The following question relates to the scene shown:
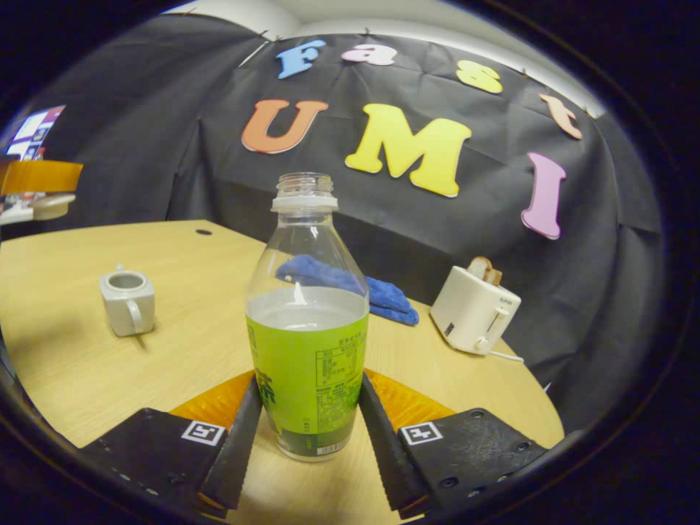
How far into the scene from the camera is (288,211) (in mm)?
90

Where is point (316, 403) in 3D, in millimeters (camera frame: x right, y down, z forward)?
(-12, 71, 85)

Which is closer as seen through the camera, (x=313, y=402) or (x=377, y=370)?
(x=313, y=402)

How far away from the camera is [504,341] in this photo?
0.59m

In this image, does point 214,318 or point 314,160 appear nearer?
point 214,318

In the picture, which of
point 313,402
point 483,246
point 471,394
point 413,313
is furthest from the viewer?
point 483,246

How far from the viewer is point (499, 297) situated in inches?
14.83

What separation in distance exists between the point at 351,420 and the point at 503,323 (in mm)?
415

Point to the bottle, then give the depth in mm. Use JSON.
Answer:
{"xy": [306, 328], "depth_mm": 80}

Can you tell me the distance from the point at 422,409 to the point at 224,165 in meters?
0.98

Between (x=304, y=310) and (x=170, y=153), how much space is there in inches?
44.63

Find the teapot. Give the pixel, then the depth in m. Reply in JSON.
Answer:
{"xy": [126, 300], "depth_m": 0.150}

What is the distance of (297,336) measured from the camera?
0.261ft

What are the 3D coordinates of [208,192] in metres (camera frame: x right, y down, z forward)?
(-0.555, -0.326, 0.768)

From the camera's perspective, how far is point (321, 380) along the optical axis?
0.275ft

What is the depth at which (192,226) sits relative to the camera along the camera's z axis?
0.69 m

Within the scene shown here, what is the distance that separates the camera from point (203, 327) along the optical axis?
24.2cm

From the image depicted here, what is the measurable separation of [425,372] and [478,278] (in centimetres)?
25.2

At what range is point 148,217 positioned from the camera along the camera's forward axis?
72.0 cm
